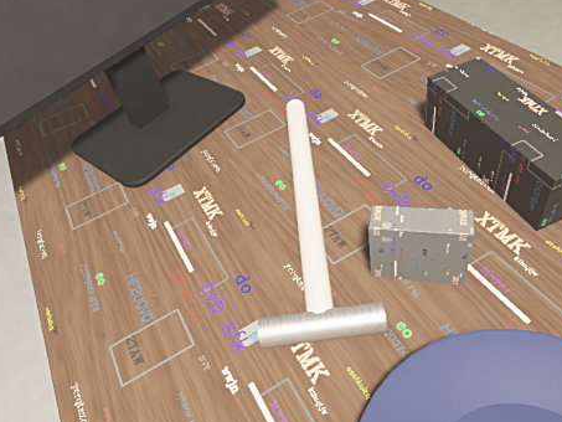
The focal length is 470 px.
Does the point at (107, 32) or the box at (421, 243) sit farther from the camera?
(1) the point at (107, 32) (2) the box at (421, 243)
(1)
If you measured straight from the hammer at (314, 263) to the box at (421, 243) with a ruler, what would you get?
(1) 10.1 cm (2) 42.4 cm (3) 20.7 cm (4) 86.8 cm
(1)
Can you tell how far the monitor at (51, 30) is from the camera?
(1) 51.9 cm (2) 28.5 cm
(1)
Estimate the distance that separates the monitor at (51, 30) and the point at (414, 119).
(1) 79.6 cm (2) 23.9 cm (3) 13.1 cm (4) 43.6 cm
(4)
